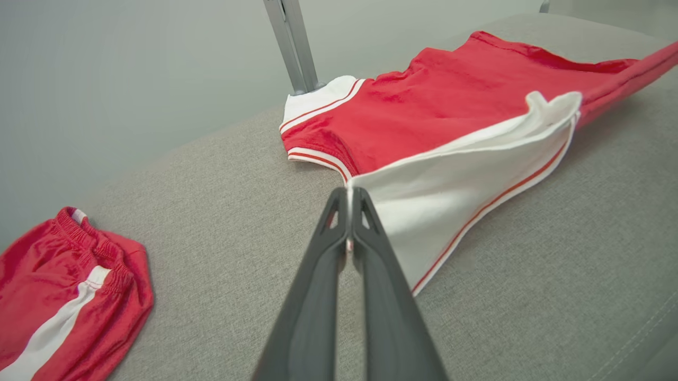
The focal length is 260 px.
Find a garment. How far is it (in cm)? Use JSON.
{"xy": [76, 294], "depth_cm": 21.3}
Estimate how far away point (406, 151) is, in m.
0.291
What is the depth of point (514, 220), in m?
0.230
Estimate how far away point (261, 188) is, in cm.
30.3
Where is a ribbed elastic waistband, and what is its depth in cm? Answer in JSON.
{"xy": [102, 253], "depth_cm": 25.3}
